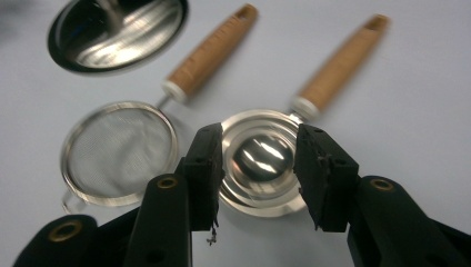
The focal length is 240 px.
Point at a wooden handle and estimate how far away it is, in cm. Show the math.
Position in the image: (193, 71)
Edge pixels: (202, 42), (222, 62)
Apparent span = √((222 − 202)² + (62 − 42)²) = 28 px
Physical span ≈ 2.2 cm
Depth = focal length × physical span ÷ apparent span = 240 × 2.2 ÷ 28 = 18.9 cm
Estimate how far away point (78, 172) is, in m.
0.15
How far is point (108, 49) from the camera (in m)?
0.23
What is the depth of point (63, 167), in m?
0.14
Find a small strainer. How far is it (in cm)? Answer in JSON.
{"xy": [120, 150], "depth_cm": 18.1}
